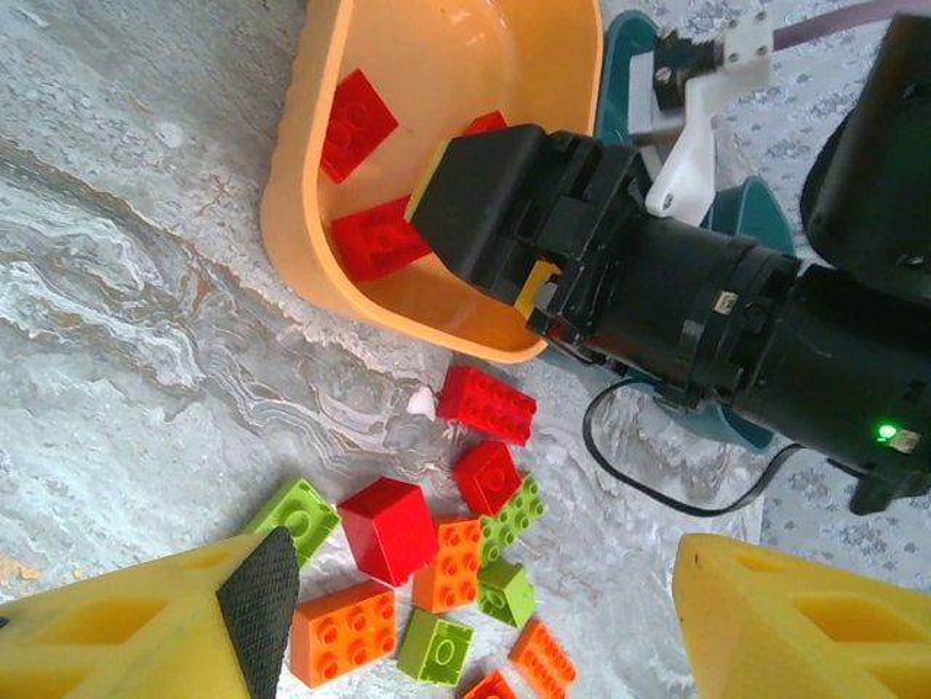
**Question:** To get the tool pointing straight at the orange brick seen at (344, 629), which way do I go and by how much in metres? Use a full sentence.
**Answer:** Depth aside, aligning with the orange brick seen at (344, 629) needs a move of 0.063 metres left and 0.162 metres down.

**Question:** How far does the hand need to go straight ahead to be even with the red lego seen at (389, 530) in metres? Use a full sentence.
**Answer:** Ignoring sideways offset, the red lego seen at (389, 530) is ahead of the fingertips along the gripper's pointing direction by 0.138 metres.

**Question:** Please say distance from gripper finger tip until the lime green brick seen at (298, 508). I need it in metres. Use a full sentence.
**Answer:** The separation between the fingertips and the lime green brick seen at (298, 508) measures 0.187 metres.

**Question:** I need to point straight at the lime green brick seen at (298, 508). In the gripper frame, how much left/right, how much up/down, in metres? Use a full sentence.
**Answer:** To center the lime green brick seen at (298, 508) on the tool axis, the gripper moves 0.082 metres left and 0.104 metres down.

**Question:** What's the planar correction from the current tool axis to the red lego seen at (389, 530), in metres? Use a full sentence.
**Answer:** The in-plane displacement from the gripper axis to the red lego seen at (389, 530) amounts to 0.042 metres left and 0.122 metres down.

